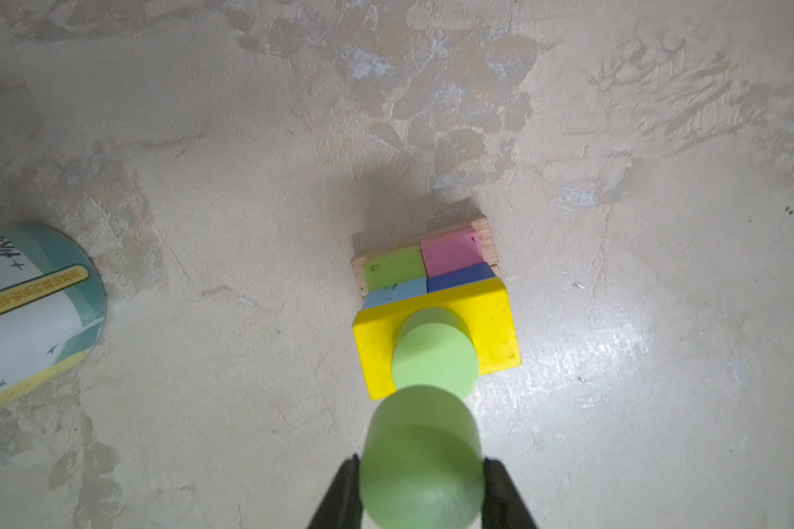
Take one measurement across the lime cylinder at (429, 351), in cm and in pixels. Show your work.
Physical size: about 2.8 cm
Edge pixels: (395, 347), (478, 358)
Size in the image = sqrt((478 - 395)^2 + (358 - 347)^2) = 84 px
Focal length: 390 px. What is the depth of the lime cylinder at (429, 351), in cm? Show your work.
Distance from the camera = focal length * physical size / size in the image = 390 * 2.8 / 84 = 13.0 cm
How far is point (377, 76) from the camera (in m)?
0.21
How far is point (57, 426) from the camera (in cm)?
23.4
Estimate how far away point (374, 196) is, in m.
0.22
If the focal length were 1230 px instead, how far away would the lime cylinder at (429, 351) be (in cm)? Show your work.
Distance from the camera = focal length * physical size / size in the image = 1230 * 2.8 / 84 = 41.0 cm
